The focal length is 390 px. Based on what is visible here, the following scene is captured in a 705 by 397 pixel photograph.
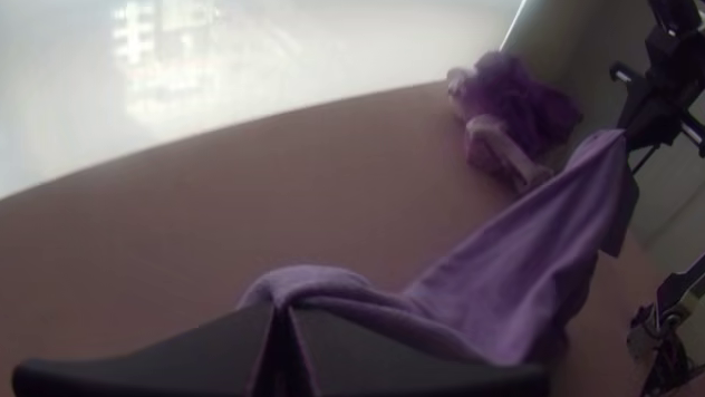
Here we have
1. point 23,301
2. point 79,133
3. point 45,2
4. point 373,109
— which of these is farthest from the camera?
point 373,109

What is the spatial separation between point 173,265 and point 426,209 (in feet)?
1.17

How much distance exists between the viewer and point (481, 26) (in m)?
1.05

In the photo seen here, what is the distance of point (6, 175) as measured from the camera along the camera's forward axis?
0.45 m

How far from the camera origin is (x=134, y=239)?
0.39 m

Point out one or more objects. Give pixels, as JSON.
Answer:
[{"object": "shirt", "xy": [506, 290]}]

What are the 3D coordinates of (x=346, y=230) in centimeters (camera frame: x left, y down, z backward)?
(0.7, 4.0, -48.8)

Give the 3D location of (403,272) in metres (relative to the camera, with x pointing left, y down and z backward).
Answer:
(-0.065, 0.092, -0.474)

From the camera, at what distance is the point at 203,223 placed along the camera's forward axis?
16.85 inches

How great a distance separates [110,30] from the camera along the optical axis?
452 millimetres

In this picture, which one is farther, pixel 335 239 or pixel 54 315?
pixel 335 239

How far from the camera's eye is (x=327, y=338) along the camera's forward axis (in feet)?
0.22

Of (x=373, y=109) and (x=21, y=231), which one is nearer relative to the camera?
(x=21, y=231)

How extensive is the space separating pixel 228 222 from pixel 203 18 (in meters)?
0.35

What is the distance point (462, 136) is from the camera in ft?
2.35

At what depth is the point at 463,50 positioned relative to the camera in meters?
1.08

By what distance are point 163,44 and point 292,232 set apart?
1.234 feet

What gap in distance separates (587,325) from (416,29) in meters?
0.75
